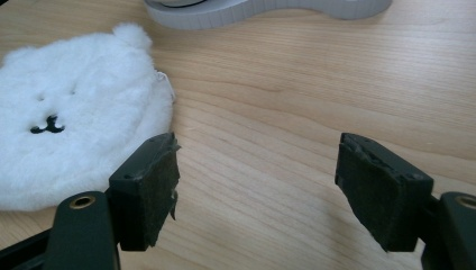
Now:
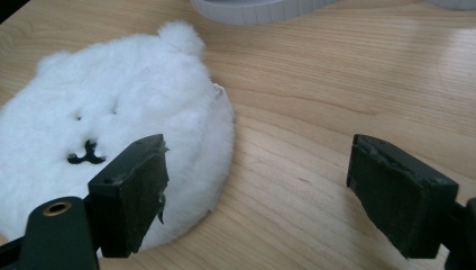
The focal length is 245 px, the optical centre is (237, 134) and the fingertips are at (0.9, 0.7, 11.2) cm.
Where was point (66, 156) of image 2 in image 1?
[29, 128]
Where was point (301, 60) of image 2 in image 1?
[231, 55]
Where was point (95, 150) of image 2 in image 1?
[56, 122]
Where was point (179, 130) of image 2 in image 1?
[124, 102]
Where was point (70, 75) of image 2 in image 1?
[35, 65]
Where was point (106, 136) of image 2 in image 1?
[65, 111]
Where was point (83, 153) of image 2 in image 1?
[45, 125]
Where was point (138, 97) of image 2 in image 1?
[93, 79]
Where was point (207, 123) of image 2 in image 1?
[148, 97]
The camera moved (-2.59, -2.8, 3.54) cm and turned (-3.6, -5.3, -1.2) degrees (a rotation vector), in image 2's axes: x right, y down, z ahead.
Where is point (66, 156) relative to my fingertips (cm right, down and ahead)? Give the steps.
Same point in image 1: (29, 128)
Lens distortion: small
Corrected for the turn = (29, 128) rotated by (3.6, 5.3, 1.2) degrees = (65, 110)
Parallax in y = 110 - 156 = -46 px
Pixels from centre = 110 - 134 = -24 px
Depth = (focal length * move down - pixels from centre * move ahead) / parallax = (245 * (-2.8) - (-24) * 3.54) / (-46) = (-686 - (-84.96)) / (-46) = -601.04 / (-46) = 13.1 cm
Right of the camera = (x - centre x) * depth / focal length = (66 - 237) * 13.1 / 245 = -9.1 cm
Down from the camera = (y - centre y) * depth / focal length = (156 - 134) * 13.1 / 245 = 1.2 cm
From the fingertips = (right, down, depth) - fingertips = (-9.1, 1.2, 13.1) - (0.9, 0.7, 11.2) = (-10.0, 0.5, 1.9) cm
Between the fingers? no
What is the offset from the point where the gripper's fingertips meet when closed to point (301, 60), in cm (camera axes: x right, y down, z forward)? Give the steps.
Same point in image 1: (231, 55)
Lens distortion: small
Corrected for the turn = (231, 55) rotated by (3.6, 5.3, 1.2) degrees = (256, 38)
Parallax in x = 256 - 301 = -45 px
Pixels from centre = 256 - 237 = 19 px
Depth = (focal length * move right - pixels from centre * move ahead) / parallax = (245 * (-2.59) - 19 * 3.54) / (-45) = (-634.55 - 67.26) / (-45) = -701.81 / (-45) = 15.6 cm
Right of the camera = (x - centre x) * depth / focal length = (301 - 237) * 15.6 / 245 = 4.1 cm
Down from the camera = (y - centre y) * depth / focal length = (60 - 134) * 15.6 / 245 = -4.7 cm
From the fingertips = (right, down, depth) - fingertips = (4.1, -4.7, 15.6) - (0.9, 0.7, 11.2) = (3.2, -5.4, 4.4) cm
Between the fingers? no
